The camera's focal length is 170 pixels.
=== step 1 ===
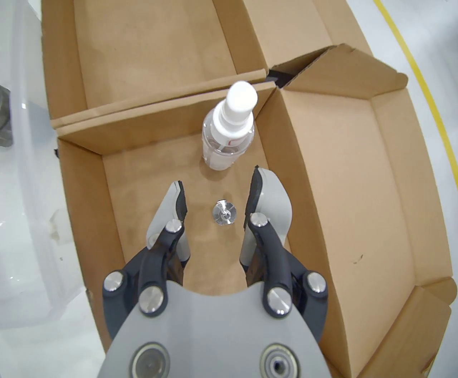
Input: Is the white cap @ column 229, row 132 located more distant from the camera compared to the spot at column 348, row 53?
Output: nope
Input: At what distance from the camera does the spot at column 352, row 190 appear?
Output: The spot at column 352, row 190 sits 0.189 m from the camera.
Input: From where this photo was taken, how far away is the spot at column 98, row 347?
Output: The camera is separated from the spot at column 98, row 347 by 0.197 m.
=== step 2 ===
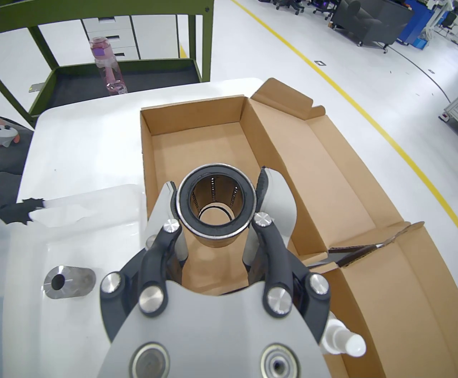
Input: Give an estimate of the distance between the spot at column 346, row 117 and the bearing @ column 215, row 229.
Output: The spot at column 346, row 117 and the bearing @ column 215, row 229 are 1.817 m apart.
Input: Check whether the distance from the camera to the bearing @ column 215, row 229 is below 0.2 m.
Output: yep
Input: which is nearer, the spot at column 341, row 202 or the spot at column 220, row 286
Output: Comparing how far the spot at column 341, row 202 and the spot at column 220, row 286 are from the camera, the nearer is the spot at column 220, row 286.
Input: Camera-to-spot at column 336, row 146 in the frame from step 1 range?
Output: The spot at column 336, row 146 in the frame from step 1 is at a depth of 0.190 m.
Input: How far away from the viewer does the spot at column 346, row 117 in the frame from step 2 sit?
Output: Looking through the camera, the spot at column 346, row 117 in the frame from step 2 is about 1.434 m away.
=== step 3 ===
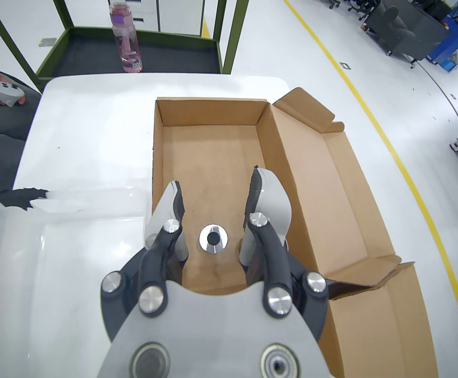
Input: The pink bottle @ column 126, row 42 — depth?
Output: From the viewpoint of this photo, the pink bottle @ column 126, row 42 is 0.571 m away.
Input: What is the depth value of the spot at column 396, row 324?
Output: The spot at column 396, row 324 has a depth from the camera of 0.269 m.
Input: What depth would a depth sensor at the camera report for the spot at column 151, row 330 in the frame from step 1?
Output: The photo places the spot at column 151, row 330 in the frame from step 1 at a depth of 0.050 m.
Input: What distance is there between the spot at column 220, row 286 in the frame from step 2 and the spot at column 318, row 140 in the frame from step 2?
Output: Going straight from the spot at column 220, row 286 in the frame from step 2 to the spot at column 318, row 140 in the frame from step 2 covers 0.402 m.
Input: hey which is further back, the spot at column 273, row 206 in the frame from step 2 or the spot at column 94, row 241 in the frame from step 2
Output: Of the pair the spot at column 273, row 206 in the frame from step 2 and the spot at column 94, row 241 in the frame from step 2, the one farther out is the spot at column 94, row 241 in the frame from step 2.
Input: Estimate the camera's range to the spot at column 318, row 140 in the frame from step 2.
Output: The range from the camera to the spot at column 318, row 140 in the frame from step 2 is 0.427 m.
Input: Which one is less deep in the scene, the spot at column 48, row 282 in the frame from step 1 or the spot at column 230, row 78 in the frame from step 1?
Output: Of the spot at column 48, row 282 in the frame from step 1 and the spot at column 230, row 78 in the frame from step 1, the shallower in depth is the spot at column 48, row 282 in the frame from step 1.
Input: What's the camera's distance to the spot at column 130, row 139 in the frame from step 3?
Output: From the lens, the spot at column 130, row 139 in the frame from step 3 is about 0.337 m away.
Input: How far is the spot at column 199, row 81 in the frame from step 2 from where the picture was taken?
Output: Measured from the camera, the spot at column 199, row 81 in the frame from step 2 is 0.755 m away.
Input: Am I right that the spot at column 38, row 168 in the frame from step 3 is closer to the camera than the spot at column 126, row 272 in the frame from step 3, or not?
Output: nope
